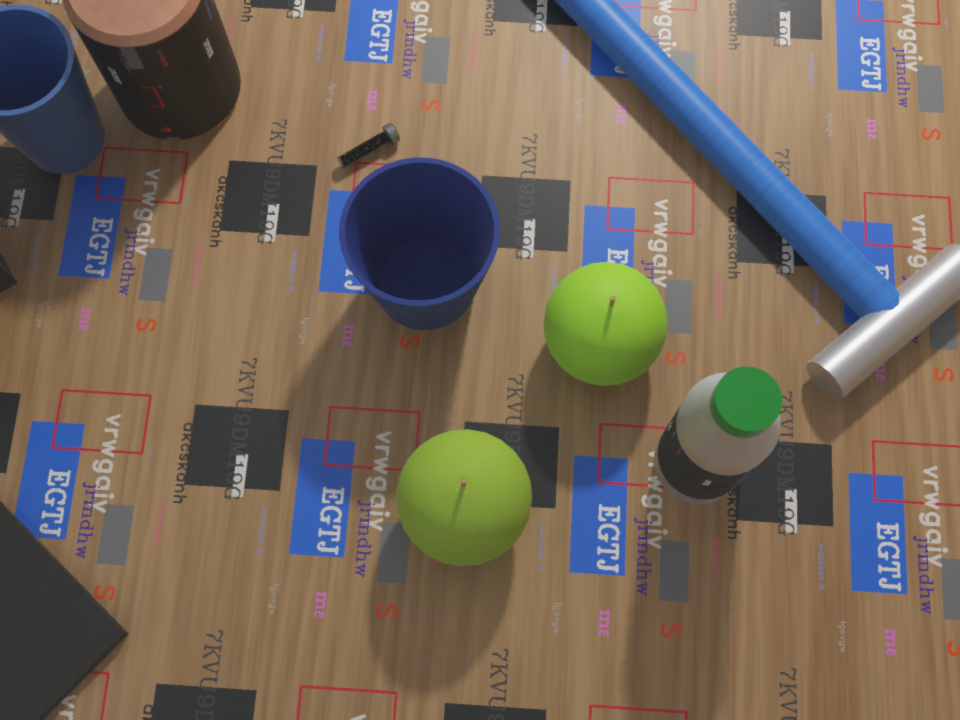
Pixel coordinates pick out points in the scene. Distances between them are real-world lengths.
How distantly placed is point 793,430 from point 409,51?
12.69 inches

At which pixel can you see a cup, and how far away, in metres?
(29, 76), 0.685 metres

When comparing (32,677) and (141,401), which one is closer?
(32,677)

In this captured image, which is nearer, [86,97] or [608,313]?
[608,313]

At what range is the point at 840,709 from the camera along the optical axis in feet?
2.024

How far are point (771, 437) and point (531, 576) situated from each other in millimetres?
157

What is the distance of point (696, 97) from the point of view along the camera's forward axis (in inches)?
27.29

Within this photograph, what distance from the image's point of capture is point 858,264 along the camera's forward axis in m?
0.663

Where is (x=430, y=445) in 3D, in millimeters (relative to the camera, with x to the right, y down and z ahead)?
(-25, 43, 604)

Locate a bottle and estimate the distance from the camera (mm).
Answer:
(719, 435), 546 mm

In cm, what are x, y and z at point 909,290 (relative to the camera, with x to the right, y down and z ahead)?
(23.7, -3.8, 65.9)

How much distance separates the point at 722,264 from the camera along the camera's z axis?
2.263 feet

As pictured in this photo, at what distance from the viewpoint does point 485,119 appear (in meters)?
0.717

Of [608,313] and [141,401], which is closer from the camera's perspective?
[608,313]

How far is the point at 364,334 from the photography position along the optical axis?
0.677m

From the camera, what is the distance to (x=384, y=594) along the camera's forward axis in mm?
634

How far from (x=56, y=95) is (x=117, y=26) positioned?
0.166 feet

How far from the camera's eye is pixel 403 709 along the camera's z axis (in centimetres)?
61.6

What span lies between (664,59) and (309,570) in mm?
357
